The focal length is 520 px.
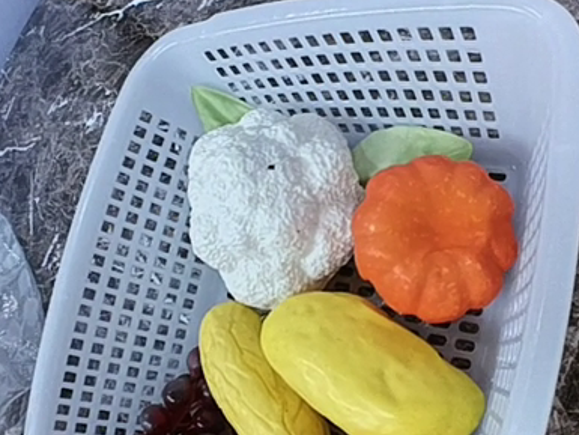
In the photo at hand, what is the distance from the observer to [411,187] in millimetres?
224

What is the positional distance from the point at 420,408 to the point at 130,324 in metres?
0.19

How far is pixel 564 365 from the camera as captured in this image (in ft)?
0.74

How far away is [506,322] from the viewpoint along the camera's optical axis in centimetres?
23.0

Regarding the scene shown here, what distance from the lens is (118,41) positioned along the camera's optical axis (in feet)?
1.83

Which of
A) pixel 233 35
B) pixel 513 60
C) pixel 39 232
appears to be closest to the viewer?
pixel 513 60

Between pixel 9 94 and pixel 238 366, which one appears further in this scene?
pixel 9 94

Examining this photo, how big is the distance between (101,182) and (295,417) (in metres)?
0.18

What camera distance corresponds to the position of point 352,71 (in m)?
0.27

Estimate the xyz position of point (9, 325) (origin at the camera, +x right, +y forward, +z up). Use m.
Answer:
(-0.305, 0.496, -0.112)

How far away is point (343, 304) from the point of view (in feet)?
0.82

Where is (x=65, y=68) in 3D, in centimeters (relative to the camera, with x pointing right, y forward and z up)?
(-29.3, 61.4, 19.6)

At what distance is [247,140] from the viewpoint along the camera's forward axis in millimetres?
274

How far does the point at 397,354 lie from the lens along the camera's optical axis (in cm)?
22.3

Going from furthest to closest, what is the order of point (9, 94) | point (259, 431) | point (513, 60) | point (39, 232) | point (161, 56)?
1. point (9, 94)
2. point (39, 232)
3. point (161, 56)
4. point (259, 431)
5. point (513, 60)

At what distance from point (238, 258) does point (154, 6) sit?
38.7 cm

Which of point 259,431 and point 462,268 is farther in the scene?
point 259,431

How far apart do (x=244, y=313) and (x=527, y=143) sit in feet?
0.60

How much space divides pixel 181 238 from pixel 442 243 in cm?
18.5

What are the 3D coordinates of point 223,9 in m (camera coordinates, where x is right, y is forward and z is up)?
(-0.065, 0.464, 0.198)

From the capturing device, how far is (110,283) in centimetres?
30.6

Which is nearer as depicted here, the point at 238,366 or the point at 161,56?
the point at 238,366

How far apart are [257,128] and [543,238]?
172 mm
